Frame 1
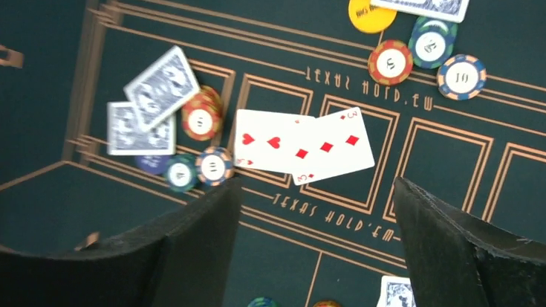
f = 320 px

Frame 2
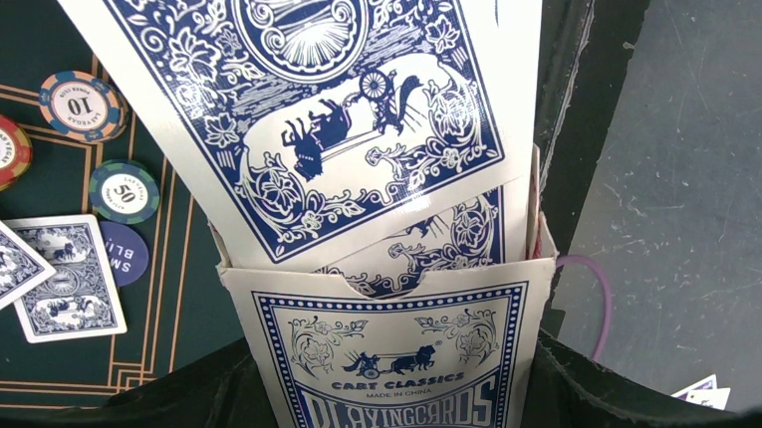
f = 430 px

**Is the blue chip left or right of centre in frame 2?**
left

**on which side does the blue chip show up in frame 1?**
left

